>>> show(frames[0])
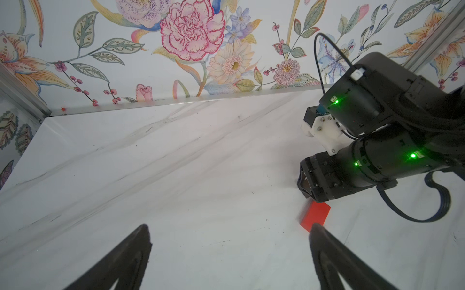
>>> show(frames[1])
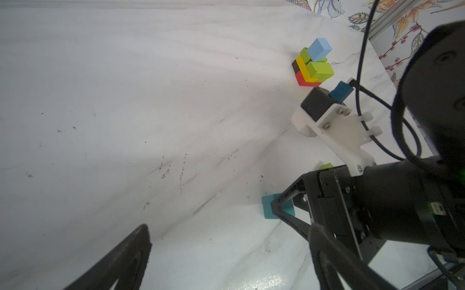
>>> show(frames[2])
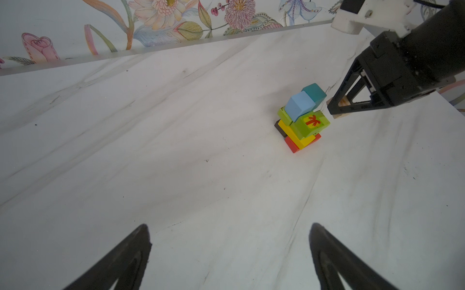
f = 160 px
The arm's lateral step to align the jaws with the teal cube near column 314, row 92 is 14.0 centimetres to the right.
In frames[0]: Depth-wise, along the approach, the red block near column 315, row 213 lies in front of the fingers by 15.0 centimetres.
